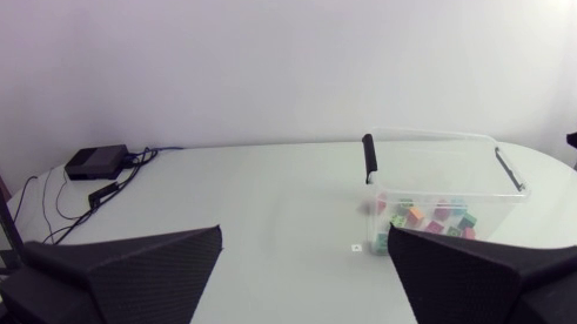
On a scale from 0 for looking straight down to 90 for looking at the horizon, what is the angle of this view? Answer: 55 degrees
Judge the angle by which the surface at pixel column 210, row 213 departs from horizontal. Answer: 0 degrees
